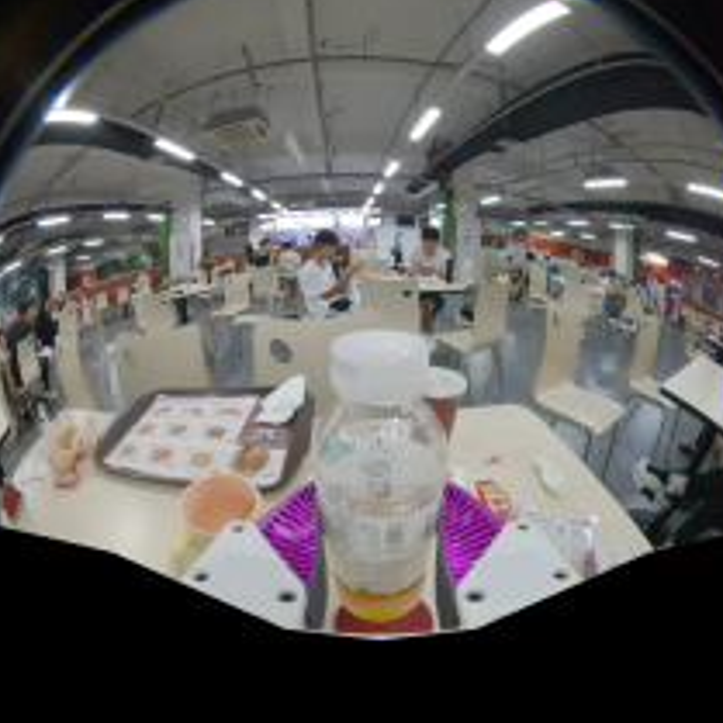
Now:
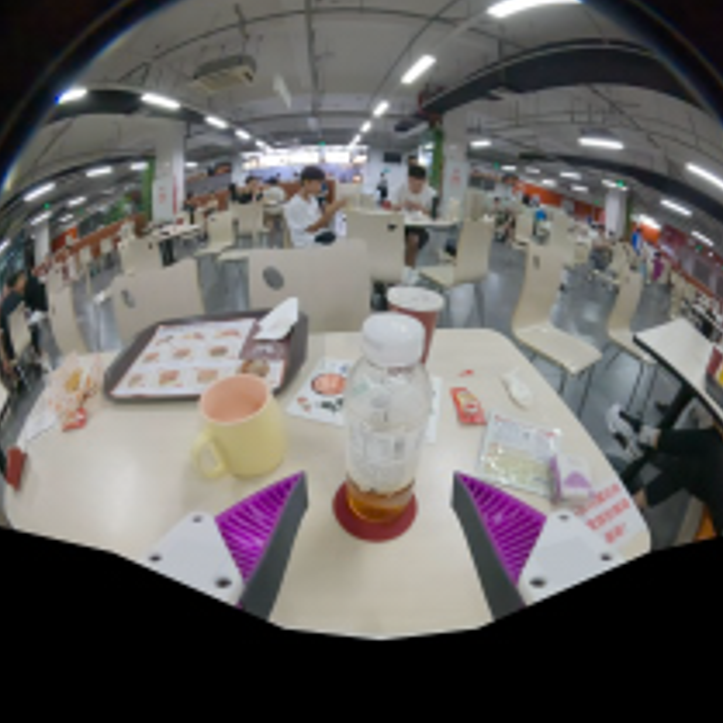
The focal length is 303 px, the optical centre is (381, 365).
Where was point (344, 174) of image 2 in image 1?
[359, 239]
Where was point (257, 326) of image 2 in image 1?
[260, 406]
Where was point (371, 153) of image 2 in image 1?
[385, 216]
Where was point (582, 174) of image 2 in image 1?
[589, 220]
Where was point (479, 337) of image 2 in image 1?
[504, 414]
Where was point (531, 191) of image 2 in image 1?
[541, 245]
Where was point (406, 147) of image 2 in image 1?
[418, 208]
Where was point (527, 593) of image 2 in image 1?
on the gripper
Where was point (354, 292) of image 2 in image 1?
hidden
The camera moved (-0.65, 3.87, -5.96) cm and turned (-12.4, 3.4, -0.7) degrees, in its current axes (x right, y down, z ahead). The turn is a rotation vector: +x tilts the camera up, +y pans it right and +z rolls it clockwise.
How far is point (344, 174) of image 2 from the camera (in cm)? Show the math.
In image 1: (359, 239)
Lens distortion: too large to triangulate
Depth by eye: about 664.7 cm
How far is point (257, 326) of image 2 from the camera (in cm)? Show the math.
In image 1: (260, 406)
Lens distortion: too large to triangulate
Depth by eye: about 60.1 cm
